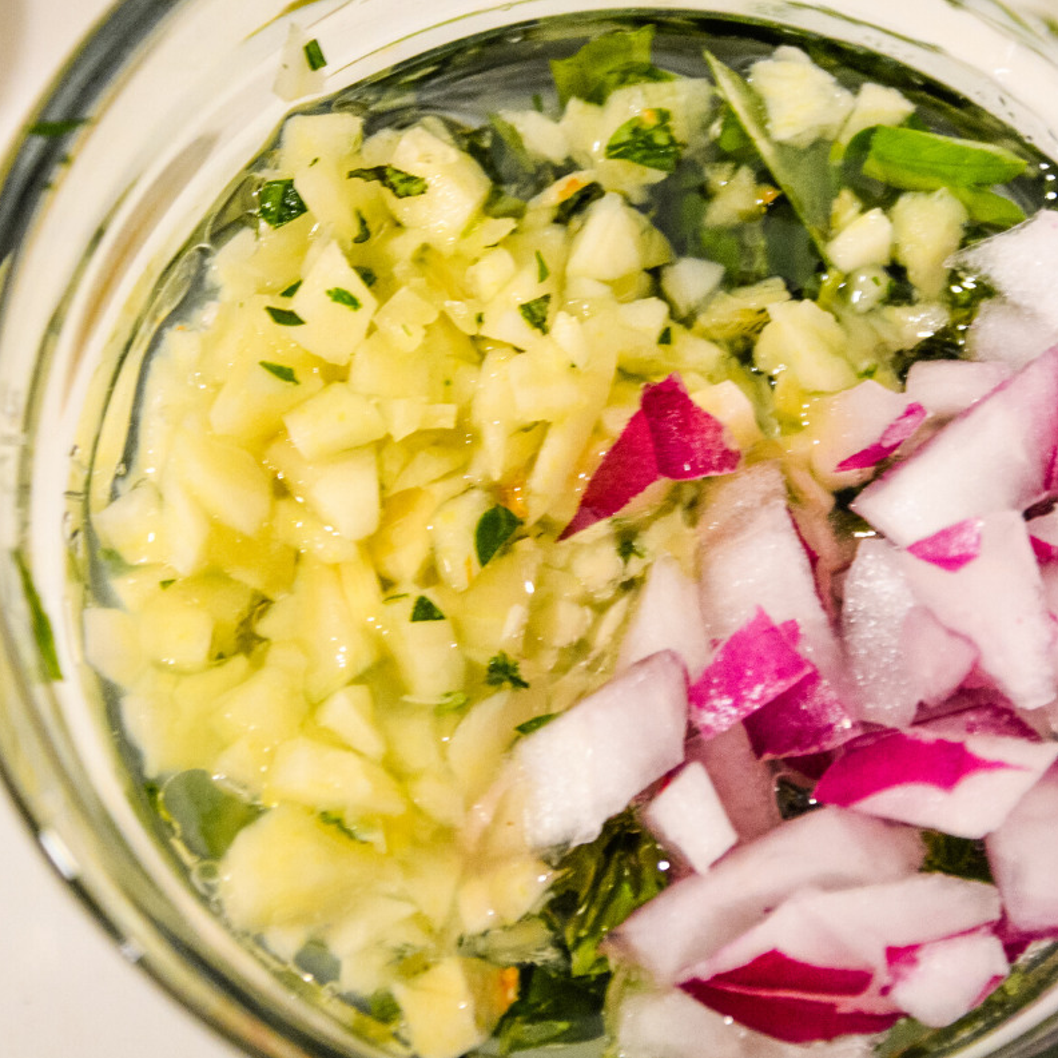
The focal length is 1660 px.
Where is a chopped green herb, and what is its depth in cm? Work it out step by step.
Position in the image: (780, 156)
Edge pixels: (708, 52), (827, 241)
Size in pixels = sqrt((827 - 708)**2 + (241 - 52)**2) = 223 px
Real size ~ 1.6 cm
Distance = focal length * real size / size in pixels = 1660 * 1.6 / 223 = 11.9 cm
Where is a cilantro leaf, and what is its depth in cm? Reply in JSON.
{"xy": [607, 64], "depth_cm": 12.2}
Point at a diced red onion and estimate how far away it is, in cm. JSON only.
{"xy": [977, 458], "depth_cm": 10.8}
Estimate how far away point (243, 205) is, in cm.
12.1
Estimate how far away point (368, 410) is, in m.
0.110
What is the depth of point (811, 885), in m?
0.107
